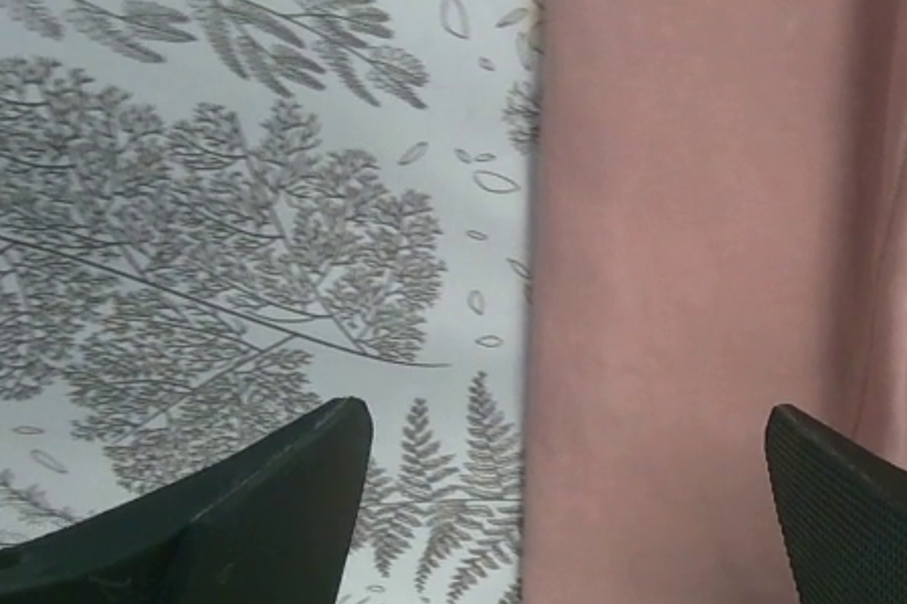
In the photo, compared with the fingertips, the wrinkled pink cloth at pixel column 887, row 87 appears higher.
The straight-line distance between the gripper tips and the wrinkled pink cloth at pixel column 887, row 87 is 5.2 in.
